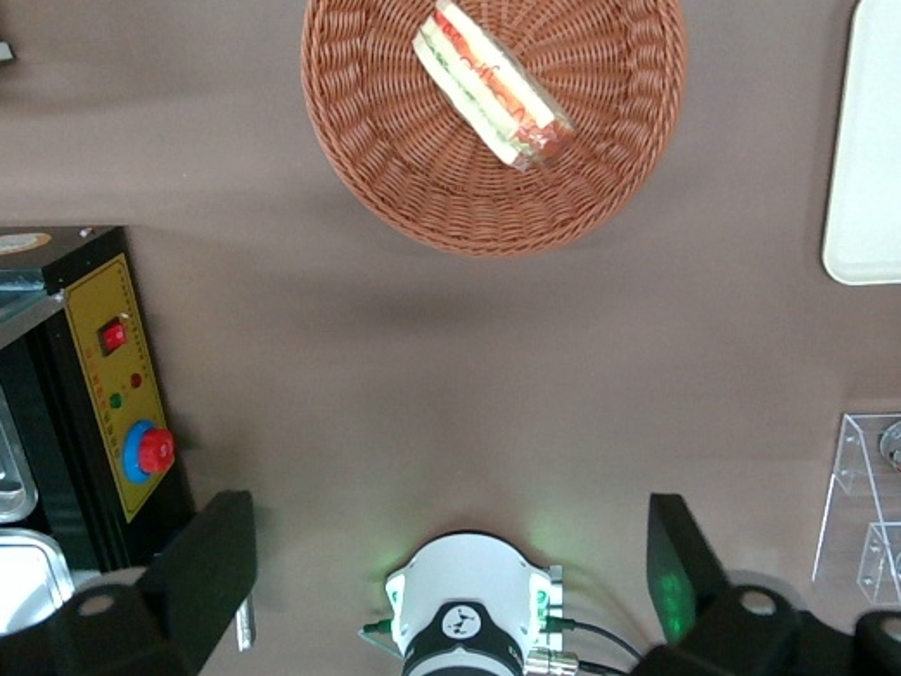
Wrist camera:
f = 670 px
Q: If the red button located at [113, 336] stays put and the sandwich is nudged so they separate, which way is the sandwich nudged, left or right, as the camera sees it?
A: Right.
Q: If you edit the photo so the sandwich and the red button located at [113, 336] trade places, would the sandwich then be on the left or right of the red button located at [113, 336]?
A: Left.
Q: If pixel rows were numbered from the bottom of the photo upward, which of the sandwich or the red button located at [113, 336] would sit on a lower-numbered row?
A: The red button.
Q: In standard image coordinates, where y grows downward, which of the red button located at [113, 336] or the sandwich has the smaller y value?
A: The sandwich.
